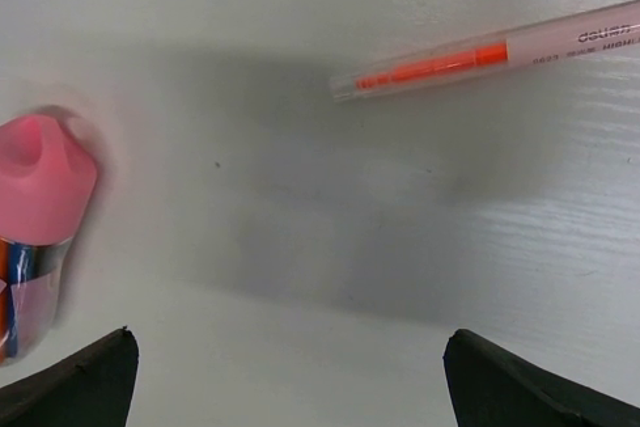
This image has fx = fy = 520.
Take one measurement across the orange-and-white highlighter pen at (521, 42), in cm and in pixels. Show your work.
Physical span ≈ 1.0 cm
Opposite edges: (518, 29), (526, 64)
Apparent span = √((526 - 518)² + (64 - 29)²) = 36 px
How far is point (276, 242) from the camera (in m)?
0.212
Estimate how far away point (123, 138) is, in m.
0.207
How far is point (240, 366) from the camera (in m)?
0.258
